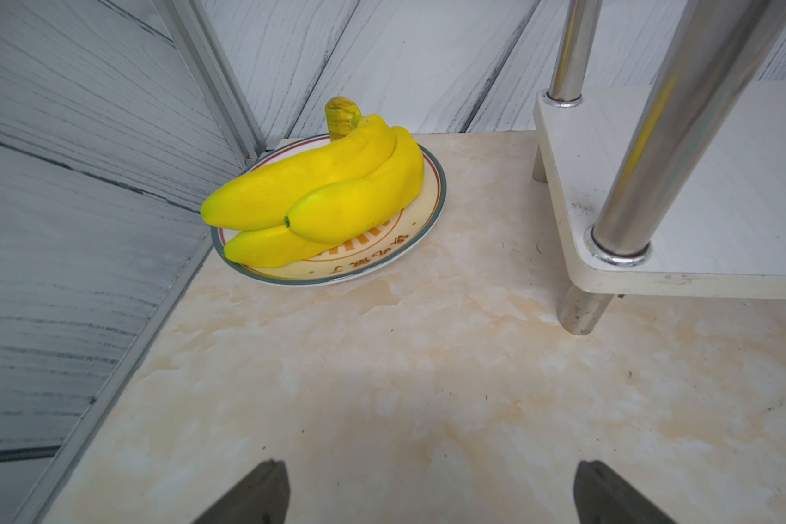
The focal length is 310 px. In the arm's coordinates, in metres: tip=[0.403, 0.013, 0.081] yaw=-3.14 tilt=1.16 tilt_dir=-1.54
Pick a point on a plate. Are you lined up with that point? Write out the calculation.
Plate: pixel (365, 252)
Spot straight below the gripper: (429, 507)
Error right in the image ≈ -0.046 m
Error up in the image ≈ 0.151 m
Image right, in the arm's axes = (cos(yaw), sin(yaw)) = (cos(-3.14), sin(-3.14)) = (-1.000, -0.002)
Image up, in the arm's axes = (-sin(yaw), cos(yaw)) = (0.002, -1.000)
Move = error right · image right + error up · image up = -0.046 · (-1.000, -0.002) + 0.151 · (0.002, -1.000) = (0.046, -0.151) m
Goal = tip + move = (0.403, 0.013) + (0.046, -0.151) = (0.449, -0.138) m
Length of the move = √(0.046² + (-0.151)²) = 0.158 m
Lined up (within 0.02 m)? 0.158 ≥ 0.02, so no
